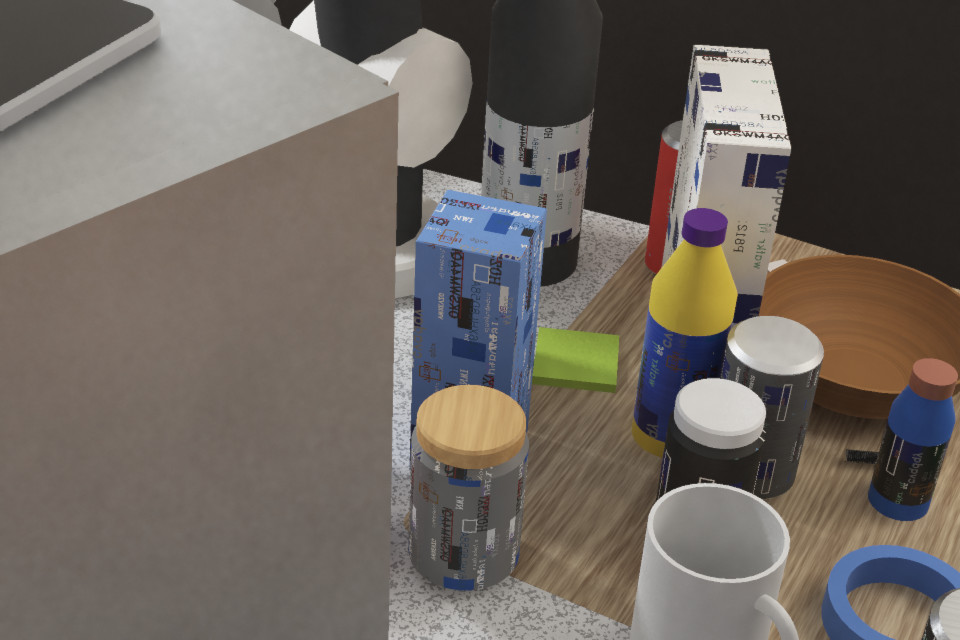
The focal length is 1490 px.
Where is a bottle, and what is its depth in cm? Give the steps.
Location: (915, 442)
Opposite edges: (885, 430), (946, 448)
Span in pixels = √((946 - 885)² + (448 - 430)²) = 64 px
True span ≈ 4.2 cm
Depth = focal length · true span / span in pixels = 1490 · 4.2 / 64 = 97.8 cm
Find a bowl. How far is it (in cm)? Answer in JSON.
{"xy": [866, 325], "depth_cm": 123.3}
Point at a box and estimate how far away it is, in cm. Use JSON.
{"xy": [477, 298], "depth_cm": 97.8}
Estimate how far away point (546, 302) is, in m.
1.26
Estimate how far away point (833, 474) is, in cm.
110.1
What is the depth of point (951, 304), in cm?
119.8
